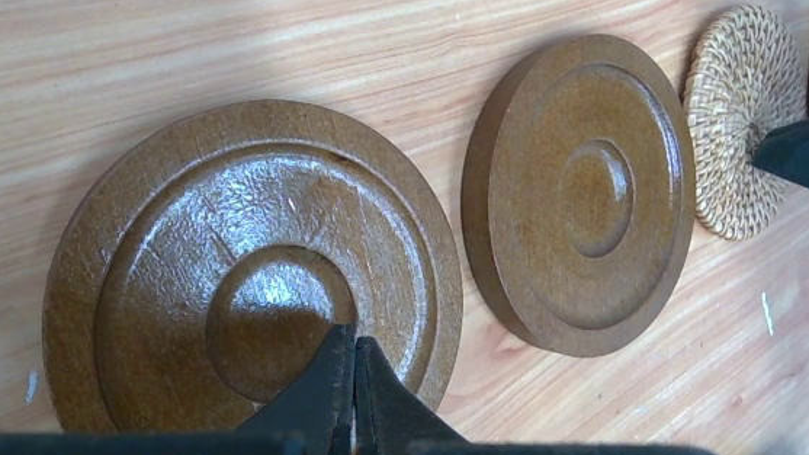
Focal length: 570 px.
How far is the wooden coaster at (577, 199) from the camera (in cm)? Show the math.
Physical span ~ 10.4 cm
Opposite edges: (578, 39), (578, 355)
Span in pixels = 355 - 39 = 316 px
Depth = focal length * physical span / span in pixels = 570 * 10.4 / 316 = 18.8 cm
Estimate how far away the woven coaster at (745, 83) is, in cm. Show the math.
Physical span ~ 10.0 cm
Opposite edges: (734, 239), (751, 6)
Span in pixels = sqrt((751 - 734)**2 + (239 - 6)**2) = 234 px
Depth = focal length * physical span / span in pixels = 570 * 10.0 / 234 = 24.4 cm
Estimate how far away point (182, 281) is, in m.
0.129
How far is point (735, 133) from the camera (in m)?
0.240
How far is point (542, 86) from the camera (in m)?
0.176
